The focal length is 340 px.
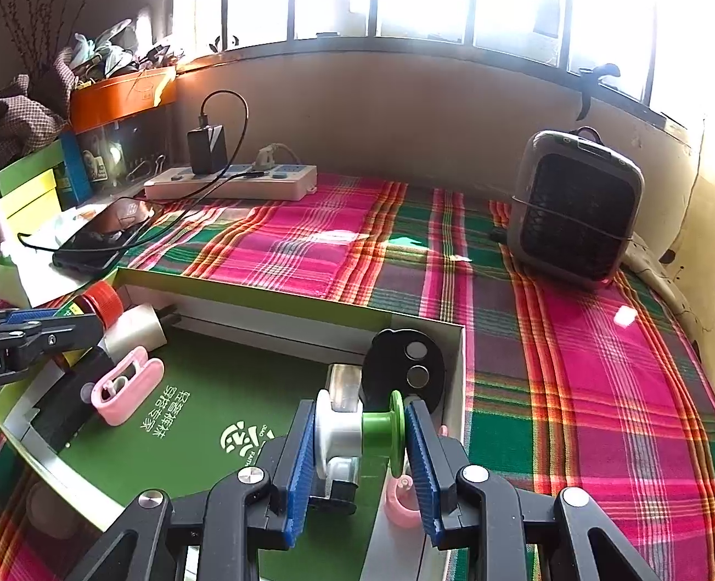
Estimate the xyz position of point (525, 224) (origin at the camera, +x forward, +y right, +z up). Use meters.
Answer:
(0.270, 0.149, 0.062)

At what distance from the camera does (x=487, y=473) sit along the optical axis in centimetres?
7.1

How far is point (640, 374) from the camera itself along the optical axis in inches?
7.29

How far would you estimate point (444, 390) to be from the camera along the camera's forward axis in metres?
0.16

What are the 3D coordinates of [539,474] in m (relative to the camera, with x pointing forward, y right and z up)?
(0.132, 0.091, -0.089)

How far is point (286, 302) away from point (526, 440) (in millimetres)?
150

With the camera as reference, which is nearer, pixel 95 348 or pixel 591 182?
pixel 95 348

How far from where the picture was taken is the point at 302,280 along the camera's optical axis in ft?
0.84

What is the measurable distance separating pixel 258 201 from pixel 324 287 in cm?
19.9

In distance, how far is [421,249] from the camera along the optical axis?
29.6 centimetres

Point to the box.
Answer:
(284, 291)

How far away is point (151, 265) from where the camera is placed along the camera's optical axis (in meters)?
0.27

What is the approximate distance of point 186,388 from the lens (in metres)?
0.17

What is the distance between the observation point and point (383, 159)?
48.6 cm

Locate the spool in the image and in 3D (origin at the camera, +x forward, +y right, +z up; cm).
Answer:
(359, 434), at (10.4, 0.1, -4.7)

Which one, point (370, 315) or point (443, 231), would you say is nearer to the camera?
point (370, 315)

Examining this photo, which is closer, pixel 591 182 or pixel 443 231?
pixel 591 182

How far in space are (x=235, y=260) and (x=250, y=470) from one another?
227 millimetres

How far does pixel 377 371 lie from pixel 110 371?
0.487 feet
